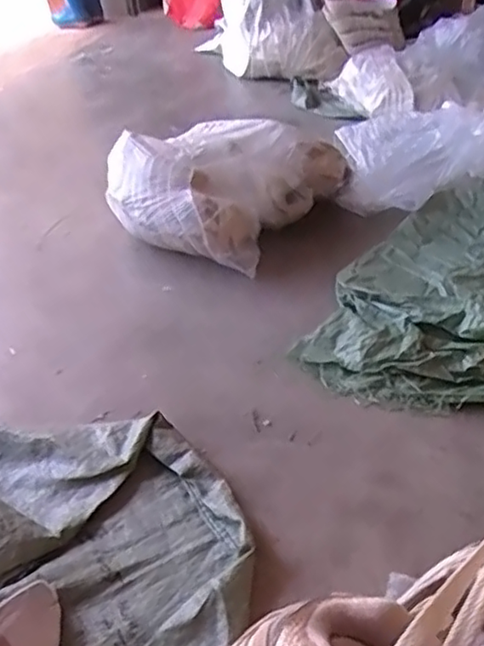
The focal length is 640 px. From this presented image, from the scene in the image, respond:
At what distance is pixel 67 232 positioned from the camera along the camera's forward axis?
1.60 meters

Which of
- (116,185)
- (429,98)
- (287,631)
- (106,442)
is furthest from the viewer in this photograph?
(429,98)

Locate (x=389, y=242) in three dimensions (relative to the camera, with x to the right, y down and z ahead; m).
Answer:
(0.327, -0.177, 1.425)

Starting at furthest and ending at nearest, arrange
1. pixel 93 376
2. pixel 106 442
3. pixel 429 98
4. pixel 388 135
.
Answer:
pixel 429 98, pixel 388 135, pixel 93 376, pixel 106 442

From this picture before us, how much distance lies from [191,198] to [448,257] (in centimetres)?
55.4

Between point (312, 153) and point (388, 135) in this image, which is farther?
point (388, 135)

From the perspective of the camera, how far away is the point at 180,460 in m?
0.97

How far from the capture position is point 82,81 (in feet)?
7.37

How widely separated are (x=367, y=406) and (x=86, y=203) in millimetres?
934

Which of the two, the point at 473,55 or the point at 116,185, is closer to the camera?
the point at 116,185

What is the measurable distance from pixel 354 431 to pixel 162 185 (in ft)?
2.24

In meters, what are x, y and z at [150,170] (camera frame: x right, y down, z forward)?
(-0.194, -0.321, 1.385)

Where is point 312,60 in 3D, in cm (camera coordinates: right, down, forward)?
(24.3, -90.0, 224.0)

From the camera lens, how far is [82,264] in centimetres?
148.8

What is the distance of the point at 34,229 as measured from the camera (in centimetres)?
162.0

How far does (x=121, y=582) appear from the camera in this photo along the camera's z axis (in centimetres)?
84.1

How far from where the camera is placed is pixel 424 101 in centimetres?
185.7

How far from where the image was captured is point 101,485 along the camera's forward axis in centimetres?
95.5

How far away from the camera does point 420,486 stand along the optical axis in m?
0.91

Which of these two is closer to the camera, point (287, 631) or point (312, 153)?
point (287, 631)

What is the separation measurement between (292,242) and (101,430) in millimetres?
649

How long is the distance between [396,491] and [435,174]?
873 mm

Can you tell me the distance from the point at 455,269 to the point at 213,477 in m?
0.69
